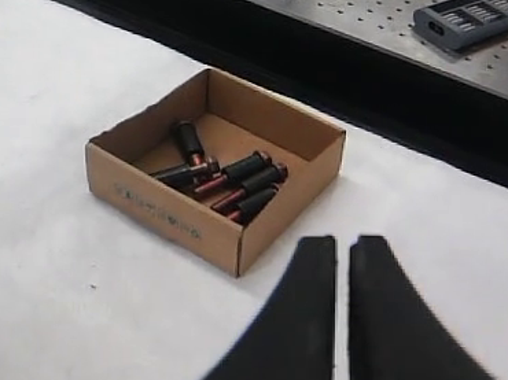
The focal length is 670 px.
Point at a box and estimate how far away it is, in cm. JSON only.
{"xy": [162, 200], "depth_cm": 49.5}
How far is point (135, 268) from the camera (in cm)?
48.9
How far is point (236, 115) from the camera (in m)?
0.630
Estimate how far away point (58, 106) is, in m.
0.621
